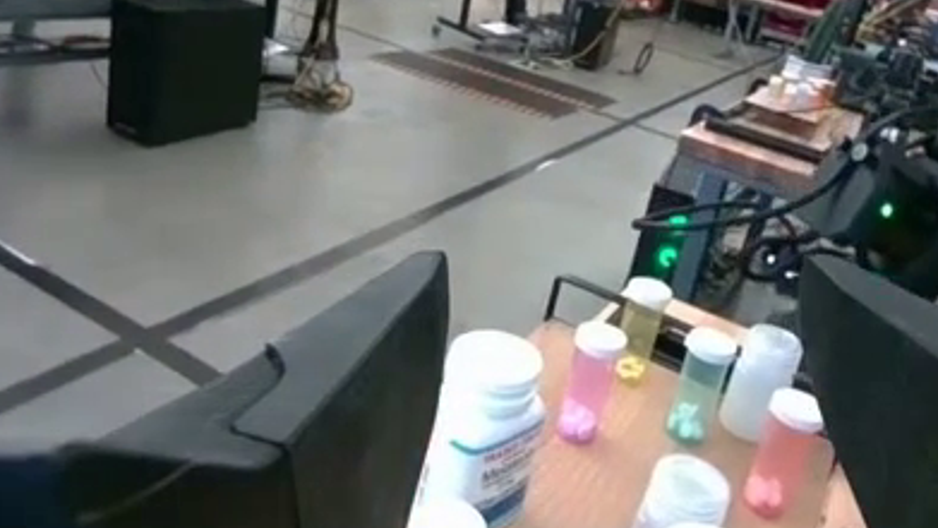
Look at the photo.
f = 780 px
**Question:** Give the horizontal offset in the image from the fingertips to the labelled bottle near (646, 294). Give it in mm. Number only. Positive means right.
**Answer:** 36

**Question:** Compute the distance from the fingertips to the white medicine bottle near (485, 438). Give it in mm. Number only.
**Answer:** 230

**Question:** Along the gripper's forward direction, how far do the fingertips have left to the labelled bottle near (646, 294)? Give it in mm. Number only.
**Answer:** 320

